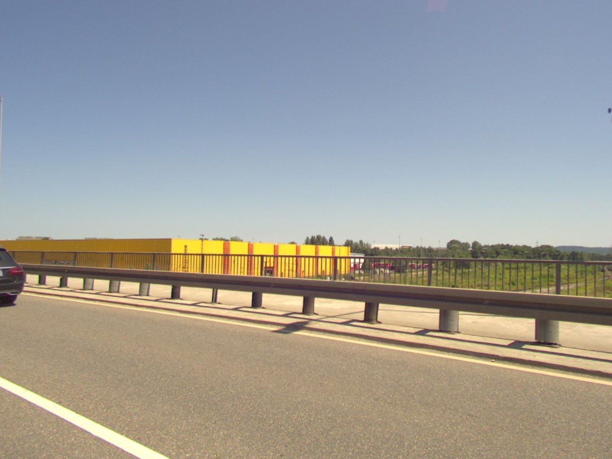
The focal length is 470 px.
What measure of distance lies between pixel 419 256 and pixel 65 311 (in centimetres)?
747

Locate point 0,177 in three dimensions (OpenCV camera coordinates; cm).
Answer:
(-1508, -249, 2336)

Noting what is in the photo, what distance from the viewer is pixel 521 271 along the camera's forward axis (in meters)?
8.76

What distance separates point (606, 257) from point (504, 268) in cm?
166

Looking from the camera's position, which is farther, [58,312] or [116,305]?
[116,305]

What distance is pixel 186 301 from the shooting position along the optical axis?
34.2 feet

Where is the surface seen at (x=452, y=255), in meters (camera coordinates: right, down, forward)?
(3.04, 0.53, 9.74)

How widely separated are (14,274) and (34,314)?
1311mm

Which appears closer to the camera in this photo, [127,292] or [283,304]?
[283,304]

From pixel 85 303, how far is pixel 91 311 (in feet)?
4.14

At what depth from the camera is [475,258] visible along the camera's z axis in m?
9.32

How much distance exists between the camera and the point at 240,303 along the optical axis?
10.0 m

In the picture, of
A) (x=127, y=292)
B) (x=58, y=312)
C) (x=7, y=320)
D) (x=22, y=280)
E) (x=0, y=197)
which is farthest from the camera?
(x=0, y=197)

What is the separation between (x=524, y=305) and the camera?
231 inches

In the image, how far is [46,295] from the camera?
12763 millimetres

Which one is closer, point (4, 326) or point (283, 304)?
point (4, 326)

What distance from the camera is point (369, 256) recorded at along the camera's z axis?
35.5ft

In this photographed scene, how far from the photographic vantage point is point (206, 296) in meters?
11.4

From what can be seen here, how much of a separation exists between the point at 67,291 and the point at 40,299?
118 centimetres

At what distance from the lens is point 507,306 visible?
5989mm

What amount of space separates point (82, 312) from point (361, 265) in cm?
613

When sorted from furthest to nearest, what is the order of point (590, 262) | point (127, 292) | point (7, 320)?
point (127, 292)
point (7, 320)
point (590, 262)

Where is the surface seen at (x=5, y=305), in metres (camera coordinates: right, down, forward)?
(-6.91, 1.71, 10.90)
